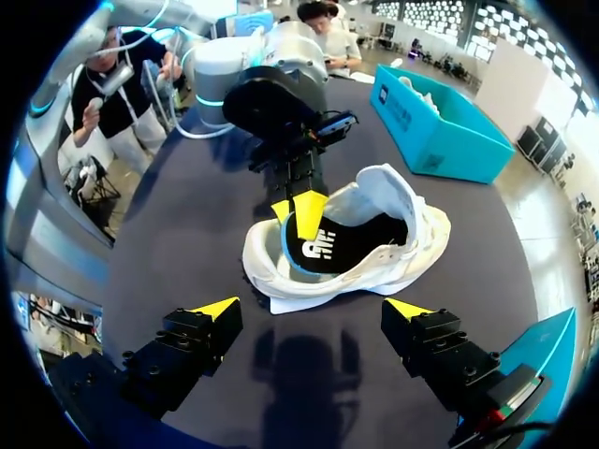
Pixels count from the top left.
Query: Camera-to-surface at (x=180, y=293) range?
(a) 75 centimetres
(b) 42 centimetres
(c) 13 centimetres
(d) 23 centimetres
Result: d
Query: How far is the surface at (x=368, y=384) from the surface at (x=149, y=224)?
(a) 304 centimetres
(b) 45 centimetres
(c) 85 centimetres
(d) 161 centimetres
Result: b
Query: Is the surface at (x=150, y=193) or the surface at (x=368, y=384) the nearer one?
(a) the surface at (x=368, y=384)
(b) the surface at (x=150, y=193)
Result: a
Query: camera-to-surface at (x=219, y=232) minus camera-to-surface at (x=313, y=126)?
(a) 12 centimetres
(b) 27 centimetres
(c) 18 centimetres
(d) 41 centimetres
Result: a
